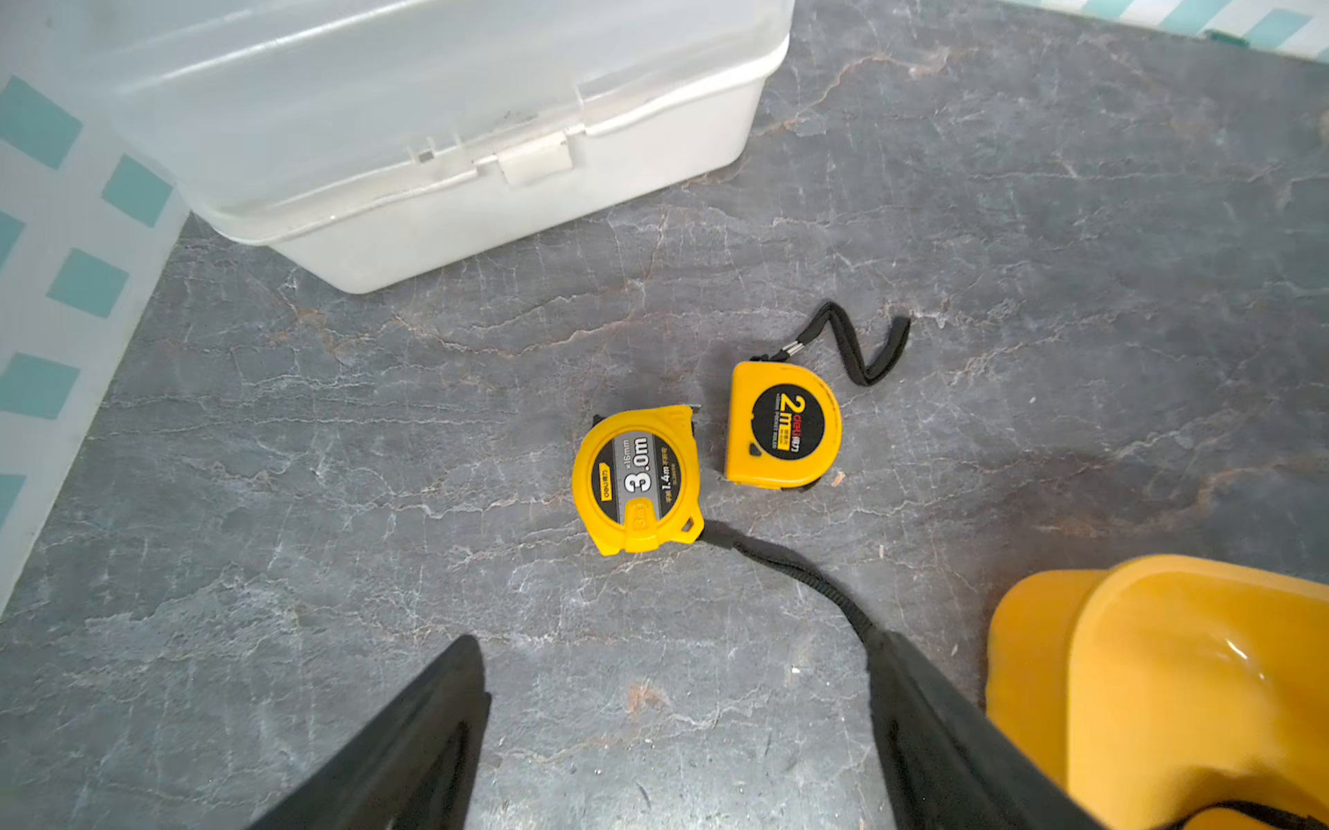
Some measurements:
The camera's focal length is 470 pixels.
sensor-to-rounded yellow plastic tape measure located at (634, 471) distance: 208 mm
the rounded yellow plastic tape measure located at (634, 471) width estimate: 57 mm
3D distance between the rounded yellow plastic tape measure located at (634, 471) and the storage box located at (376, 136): 159 mm
